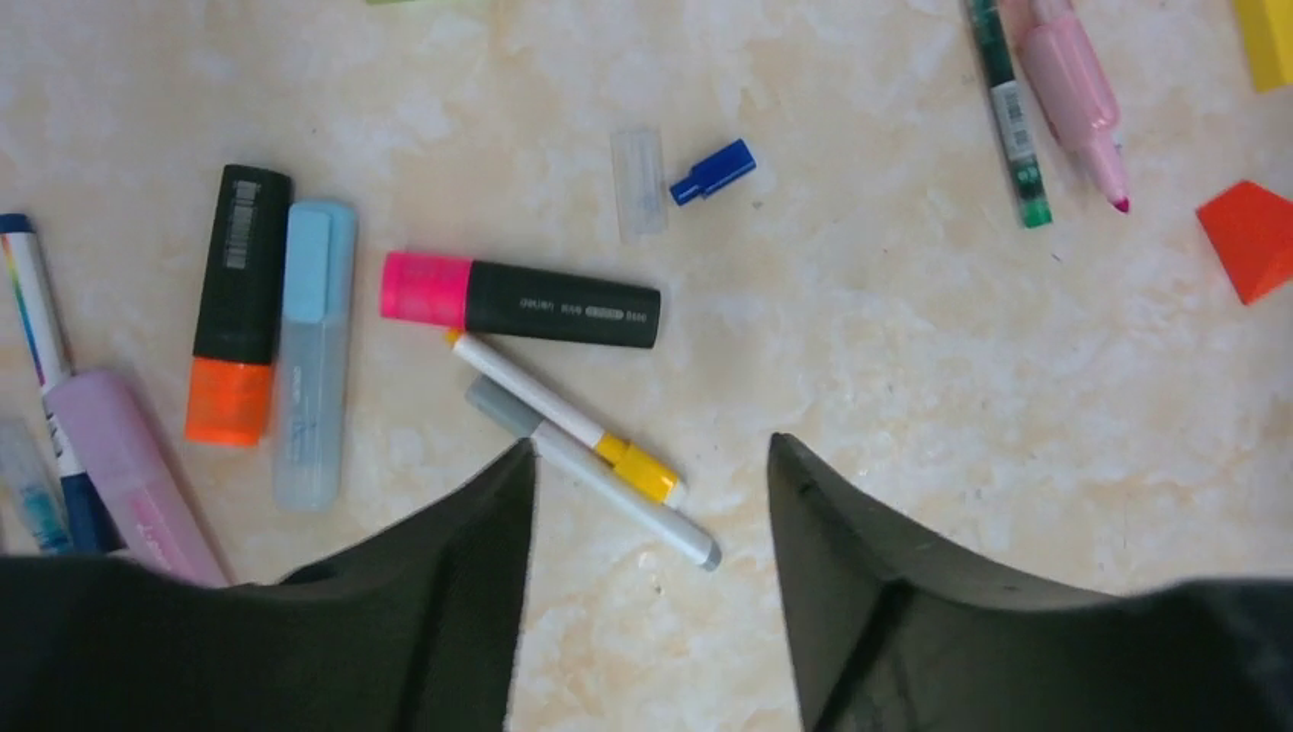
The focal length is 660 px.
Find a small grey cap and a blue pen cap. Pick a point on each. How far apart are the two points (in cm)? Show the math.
Small grey cap: at (491, 397), depth ≈ 25.8 cm
Blue pen cap: at (311, 336), depth ≈ 24.5 cm
Difference in the image plane ≈ 6.8 cm
Depth difference = 25.8 − 24.5 = 1.3 cm
Total distance = √(difference in the image plane² + depth difference²) = √(6.8² + 1.3²) = 6.9 cm
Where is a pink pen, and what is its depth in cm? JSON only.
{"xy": [1061, 64], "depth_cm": 24.8}
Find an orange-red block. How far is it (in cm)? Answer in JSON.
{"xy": [1246, 217], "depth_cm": 26.8}
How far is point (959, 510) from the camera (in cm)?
28.2
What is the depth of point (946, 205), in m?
0.270
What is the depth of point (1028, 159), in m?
0.262
